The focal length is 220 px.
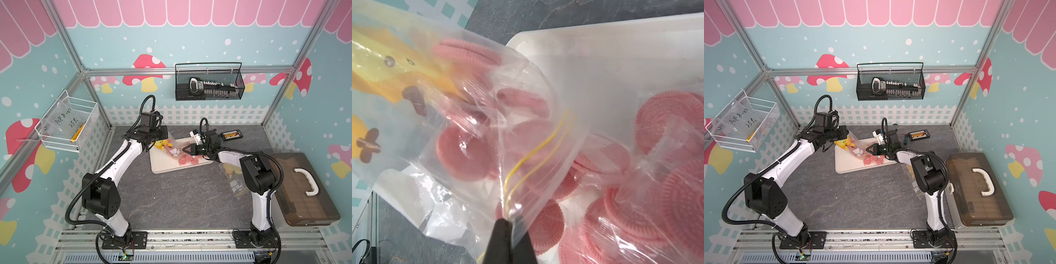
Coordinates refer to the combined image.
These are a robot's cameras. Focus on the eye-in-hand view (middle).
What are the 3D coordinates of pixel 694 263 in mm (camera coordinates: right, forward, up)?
(81, 123, -60)

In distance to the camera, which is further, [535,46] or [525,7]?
[525,7]

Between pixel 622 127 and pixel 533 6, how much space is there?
0.24 metres

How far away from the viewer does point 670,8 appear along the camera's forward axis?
19.1cm

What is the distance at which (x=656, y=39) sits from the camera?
18.5cm

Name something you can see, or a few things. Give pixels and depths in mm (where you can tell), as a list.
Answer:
- bag (369, 75)
- tray (604, 52): 218 mm

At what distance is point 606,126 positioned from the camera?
0.648 feet

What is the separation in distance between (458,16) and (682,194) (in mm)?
616

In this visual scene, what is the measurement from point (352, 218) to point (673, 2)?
88.4 cm

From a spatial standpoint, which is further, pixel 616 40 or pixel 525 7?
pixel 525 7

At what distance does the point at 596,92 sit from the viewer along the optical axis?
21.2 centimetres

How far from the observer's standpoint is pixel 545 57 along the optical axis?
0.27m

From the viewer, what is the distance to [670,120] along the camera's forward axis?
13.8 centimetres

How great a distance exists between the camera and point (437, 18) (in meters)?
0.54

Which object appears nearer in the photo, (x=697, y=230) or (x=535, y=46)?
(x=697, y=230)

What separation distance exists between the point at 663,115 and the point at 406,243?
0.44 metres

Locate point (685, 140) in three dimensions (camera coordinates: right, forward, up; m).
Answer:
(0.084, 0.128, -0.004)

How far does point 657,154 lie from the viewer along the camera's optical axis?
0.447 ft
